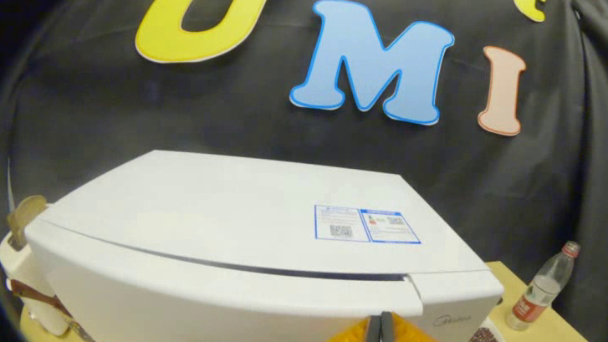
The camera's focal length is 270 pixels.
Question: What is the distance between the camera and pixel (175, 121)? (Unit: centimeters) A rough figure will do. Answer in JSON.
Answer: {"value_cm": 54}

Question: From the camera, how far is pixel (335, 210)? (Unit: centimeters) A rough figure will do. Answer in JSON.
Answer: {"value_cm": 25}

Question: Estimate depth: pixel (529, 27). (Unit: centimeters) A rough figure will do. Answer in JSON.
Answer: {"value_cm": 52}

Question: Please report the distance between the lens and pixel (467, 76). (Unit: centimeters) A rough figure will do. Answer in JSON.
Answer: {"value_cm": 58}

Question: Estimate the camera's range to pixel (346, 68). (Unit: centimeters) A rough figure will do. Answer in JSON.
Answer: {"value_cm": 57}

